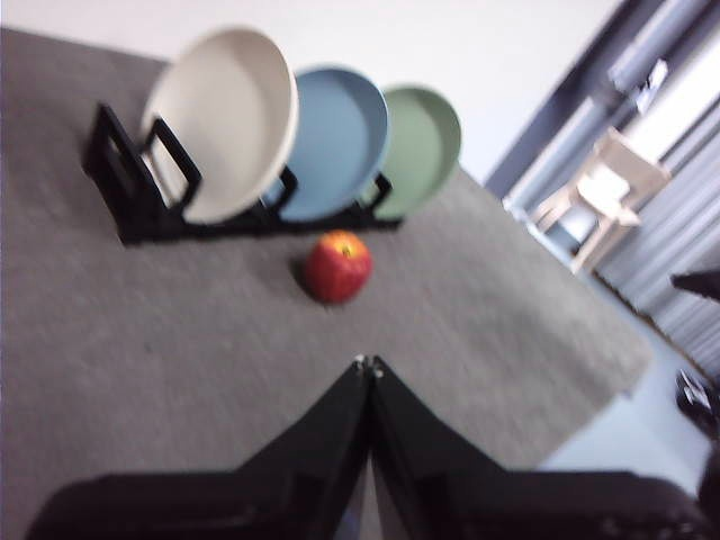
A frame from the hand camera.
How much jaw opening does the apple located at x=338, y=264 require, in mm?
The estimated width of the apple located at x=338, y=264 is 65 millimetres.
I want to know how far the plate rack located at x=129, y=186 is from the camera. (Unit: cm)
In camera coordinates, the plate rack located at x=129, y=186 has a depth of 48.5 centimetres.
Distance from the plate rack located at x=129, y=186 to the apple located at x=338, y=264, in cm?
The distance of the apple located at x=338, y=264 from the plate rack located at x=129, y=186 is about 21.0 centimetres.
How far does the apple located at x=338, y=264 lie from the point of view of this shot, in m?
The range from the camera to the apple located at x=338, y=264 is 0.510 metres.
